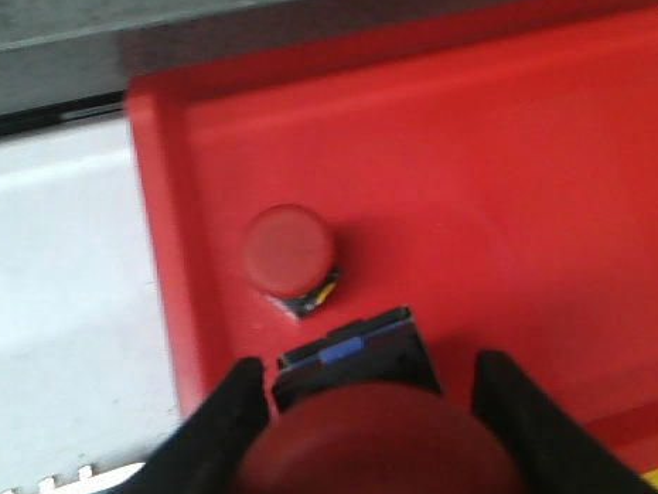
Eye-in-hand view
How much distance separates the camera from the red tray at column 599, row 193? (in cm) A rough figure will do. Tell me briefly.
The depth is 37 cm.
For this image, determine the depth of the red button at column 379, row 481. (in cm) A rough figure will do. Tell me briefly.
The camera is 8 cm from the red button at column 379, row 481.
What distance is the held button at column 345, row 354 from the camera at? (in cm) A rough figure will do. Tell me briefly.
Close to 12 cm.
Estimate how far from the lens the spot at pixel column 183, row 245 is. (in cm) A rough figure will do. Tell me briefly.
It's roughly 33 cm from the lens.
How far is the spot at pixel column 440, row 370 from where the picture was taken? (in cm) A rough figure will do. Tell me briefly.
The spot at pixel column 440, row 370 sits about 35 cm away.
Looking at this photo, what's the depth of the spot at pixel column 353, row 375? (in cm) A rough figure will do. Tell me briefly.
Approximately 11 cm.
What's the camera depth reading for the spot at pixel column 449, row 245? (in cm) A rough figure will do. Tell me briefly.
That's 36 cm.
